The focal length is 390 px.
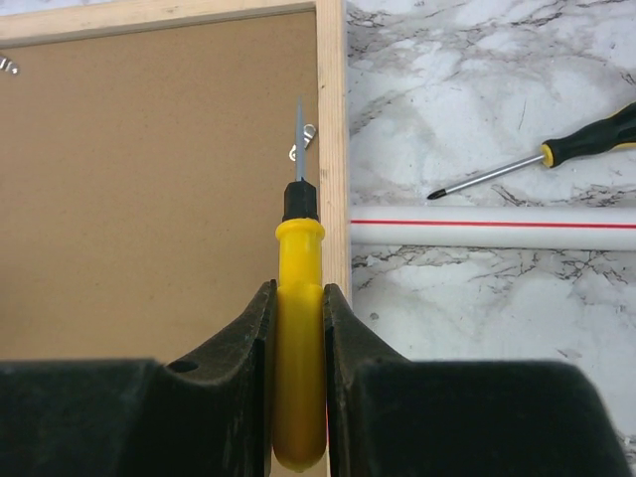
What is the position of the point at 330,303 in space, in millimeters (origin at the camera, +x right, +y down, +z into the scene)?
(3, 19, 119)

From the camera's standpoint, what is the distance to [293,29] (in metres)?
0.224

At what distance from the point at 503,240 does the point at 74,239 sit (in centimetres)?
27.6

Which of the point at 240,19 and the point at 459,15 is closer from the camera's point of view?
the point at 240,19

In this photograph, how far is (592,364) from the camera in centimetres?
24.0

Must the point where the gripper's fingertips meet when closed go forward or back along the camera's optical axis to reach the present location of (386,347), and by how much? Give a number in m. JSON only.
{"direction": "back", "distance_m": 0.063}

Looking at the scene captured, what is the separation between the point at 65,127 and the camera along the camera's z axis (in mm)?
255

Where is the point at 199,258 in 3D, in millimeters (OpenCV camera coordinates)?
(-77, 11, 245)

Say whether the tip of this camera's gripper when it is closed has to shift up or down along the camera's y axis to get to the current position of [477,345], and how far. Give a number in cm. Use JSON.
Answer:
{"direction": "down", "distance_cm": 4.8}

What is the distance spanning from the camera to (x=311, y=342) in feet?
0.387

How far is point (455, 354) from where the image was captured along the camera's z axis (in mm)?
254

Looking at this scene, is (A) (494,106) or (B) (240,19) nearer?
(B) (240,19)

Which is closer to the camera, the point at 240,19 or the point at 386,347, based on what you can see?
the point at 386,347

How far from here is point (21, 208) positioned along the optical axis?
265mm

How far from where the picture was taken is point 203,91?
23.6 cm

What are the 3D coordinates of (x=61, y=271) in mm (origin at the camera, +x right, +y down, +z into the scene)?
(-178, 21, 263)

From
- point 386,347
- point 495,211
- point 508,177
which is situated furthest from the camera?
point 508,177

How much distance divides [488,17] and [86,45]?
10.36 inches

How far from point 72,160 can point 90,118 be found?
0.100 feet

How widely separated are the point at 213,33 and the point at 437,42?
14.6cm

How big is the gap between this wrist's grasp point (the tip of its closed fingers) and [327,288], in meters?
0.015

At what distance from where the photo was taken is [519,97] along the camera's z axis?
9.86 inches

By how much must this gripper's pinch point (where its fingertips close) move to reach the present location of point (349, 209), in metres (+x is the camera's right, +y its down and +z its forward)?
(0.023, -0.039, 0.085)

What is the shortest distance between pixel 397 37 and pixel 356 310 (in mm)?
189

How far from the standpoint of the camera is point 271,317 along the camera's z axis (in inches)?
4.31

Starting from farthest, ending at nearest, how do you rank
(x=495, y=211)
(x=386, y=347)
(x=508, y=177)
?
(x=508, y=177) > (x=495, y=211) > (x=386, y=347)
